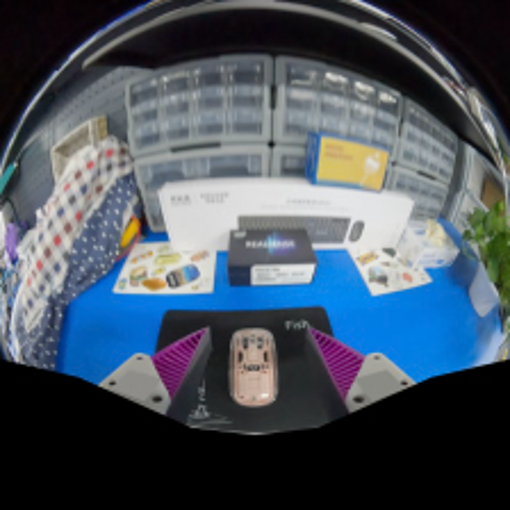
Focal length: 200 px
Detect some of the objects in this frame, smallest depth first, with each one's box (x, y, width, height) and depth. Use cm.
black mouse pad: [157, 307, 191, 126], 19.5 cm
pink computer mouse: [230, 328, 48, 80], 20.7 cm
blue and yellow box: [305, 132, 84, 59], 28.7 cm
black RealSense box: [228, 230, 88, 57], 32.0 cm
white keyboard box: [159, 178, 255, 72], 34.9 cm
clear plastic drawer cabinet: [271, 146, 34, 32], 34.9 cm
clear plastic drawer cabinet: [134, 146, 137, 86], 35.0 cm
sticker sheet: [351, 248, 82, 48], 36.1 cm
sticker sheet: [114, 241, 102, 53], 37.0 cm

